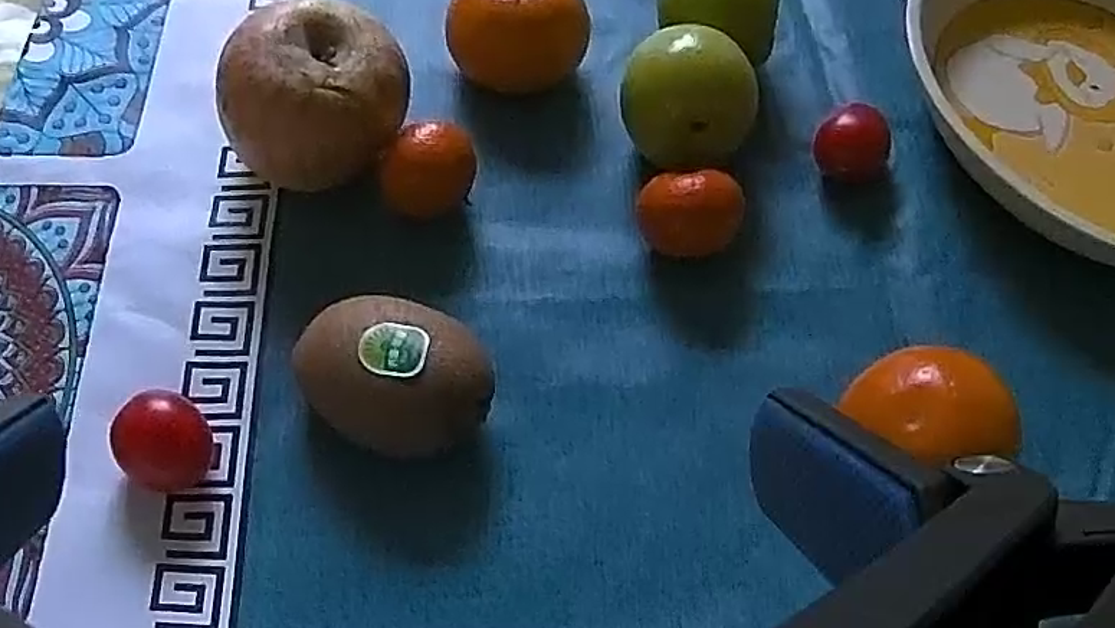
how wide is the kiwi, more than 100 mm? Write 1 for yes and 0 for no.
Answer: 0
